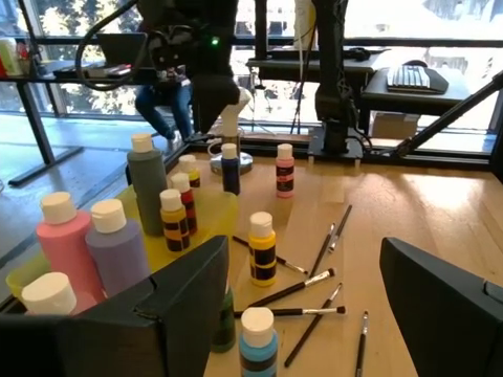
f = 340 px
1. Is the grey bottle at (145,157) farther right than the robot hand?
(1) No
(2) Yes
1
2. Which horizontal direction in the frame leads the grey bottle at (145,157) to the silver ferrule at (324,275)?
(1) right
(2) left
1
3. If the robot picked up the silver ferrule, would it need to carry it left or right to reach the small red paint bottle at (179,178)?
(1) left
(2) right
1
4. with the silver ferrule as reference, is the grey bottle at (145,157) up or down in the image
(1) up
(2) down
1
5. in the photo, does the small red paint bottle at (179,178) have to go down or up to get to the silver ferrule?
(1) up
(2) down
2
